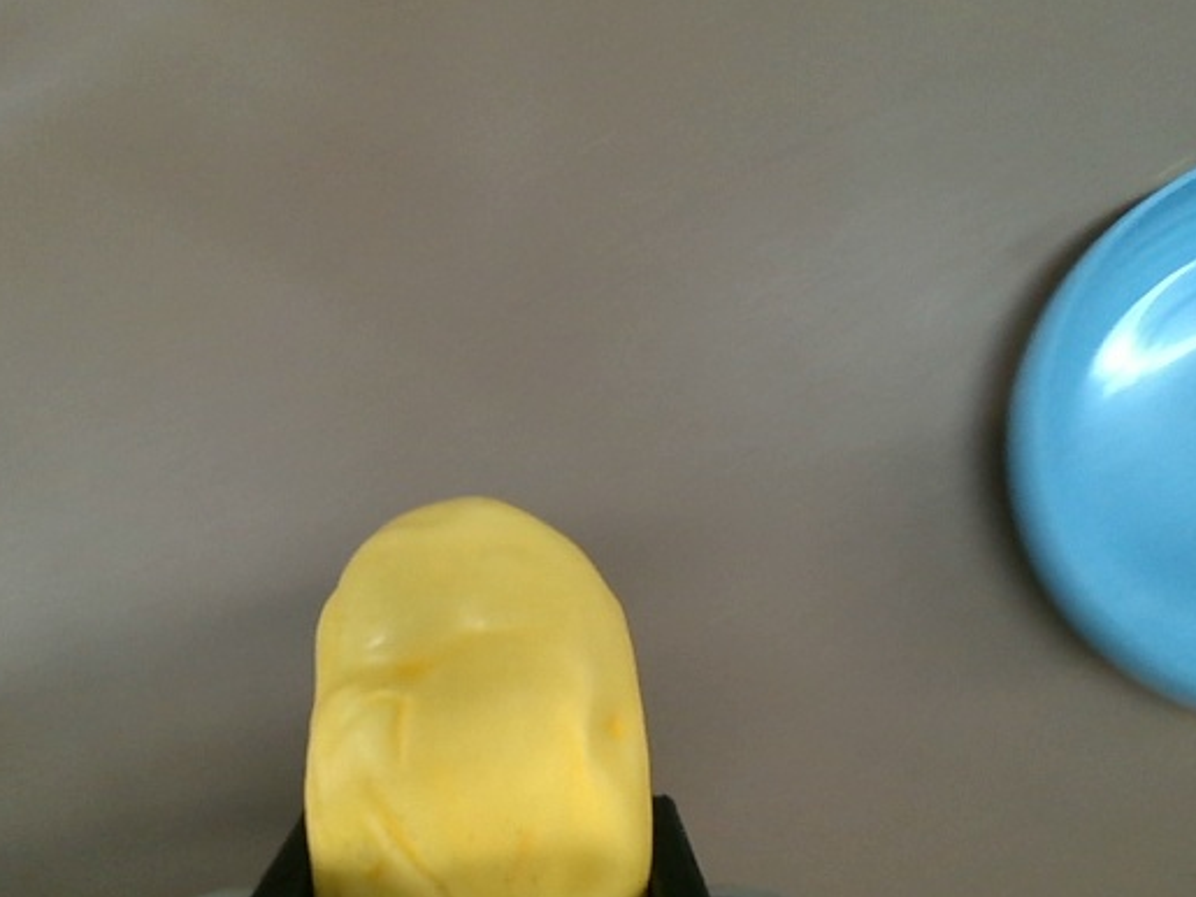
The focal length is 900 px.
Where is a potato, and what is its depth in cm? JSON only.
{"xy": [477, 786], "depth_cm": 11.4}
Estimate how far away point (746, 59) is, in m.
0.33
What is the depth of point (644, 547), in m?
0.34
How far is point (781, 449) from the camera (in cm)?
33.3
